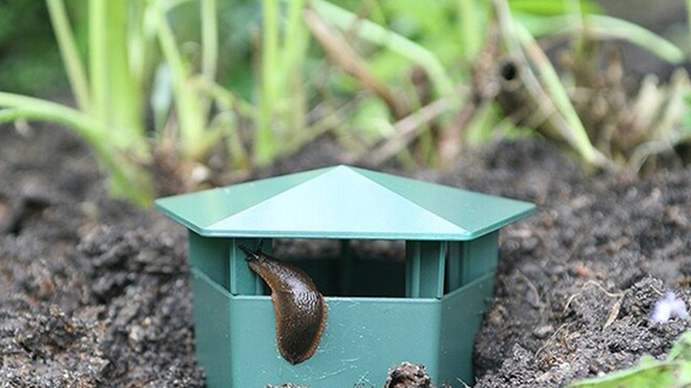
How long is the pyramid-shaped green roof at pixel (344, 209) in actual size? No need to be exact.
The longest measurement of the pyramid-shaped green roof at pixel (344, 209) is around 0.14 metres.
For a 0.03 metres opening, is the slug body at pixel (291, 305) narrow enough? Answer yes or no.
Yes.
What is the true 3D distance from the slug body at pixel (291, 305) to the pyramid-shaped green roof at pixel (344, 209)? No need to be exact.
The distance from the slug body at pixel (291, 305) to the pyramid-shaped green roof at pixel (344, 209) is 0.04 metres.
